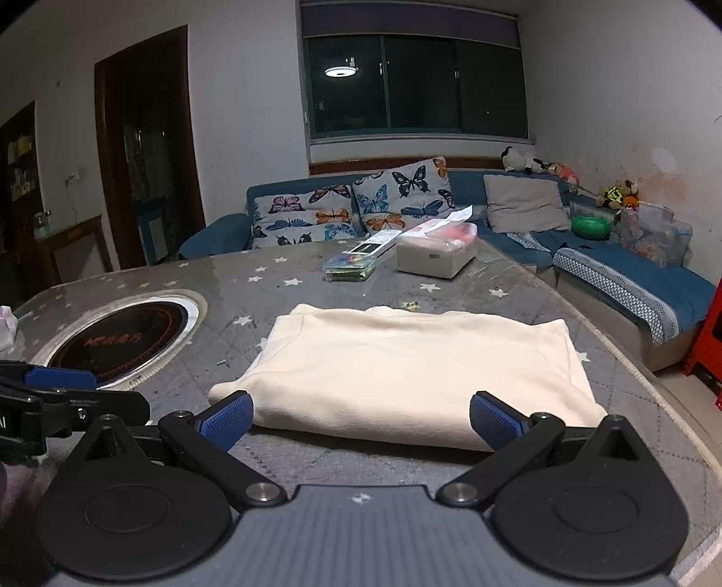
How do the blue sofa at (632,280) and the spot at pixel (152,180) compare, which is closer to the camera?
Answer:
The blue sofa at (632,280) is in front.
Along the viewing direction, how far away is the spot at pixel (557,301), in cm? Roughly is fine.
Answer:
About 37 cm.
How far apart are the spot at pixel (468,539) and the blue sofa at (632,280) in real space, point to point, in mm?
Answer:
roughly 1608 mm
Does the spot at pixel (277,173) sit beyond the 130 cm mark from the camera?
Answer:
Yes
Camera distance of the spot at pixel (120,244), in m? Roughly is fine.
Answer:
Its depth is about 2.16 m.
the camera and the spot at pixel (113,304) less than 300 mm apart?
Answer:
No
